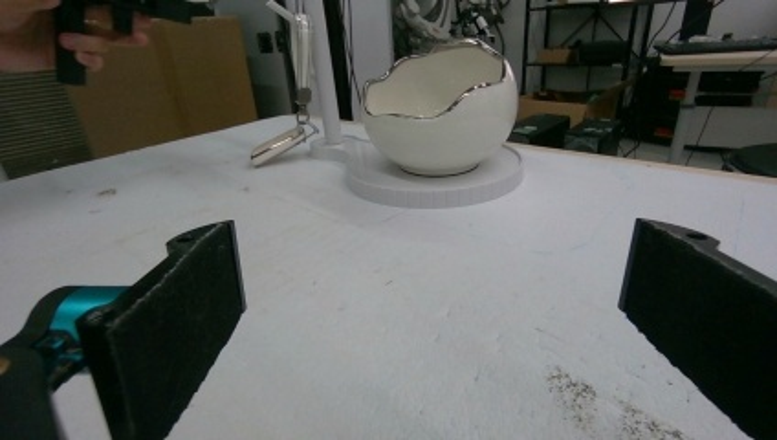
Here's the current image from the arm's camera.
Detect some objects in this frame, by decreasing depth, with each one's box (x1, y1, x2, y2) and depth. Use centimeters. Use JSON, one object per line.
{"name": "cardboard box", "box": [537, 48, 575, 64], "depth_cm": 274.9}
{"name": "cardboard box", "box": [517, 79, 634, 126], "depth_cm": 221.2}
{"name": "cardboard box", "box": [68, 16, 257, 158], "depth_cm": 167.7}
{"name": "keyboard", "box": [654, 38, 777, 55], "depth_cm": 109.2}
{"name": "black stool", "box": [722, 143, 777, 178], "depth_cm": 86.0}
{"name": "round white base", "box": [312, 138, 522, 209], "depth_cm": 36.7}
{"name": "white ceramic bowl", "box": [363, 40, 519, 176], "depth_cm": 29.2}

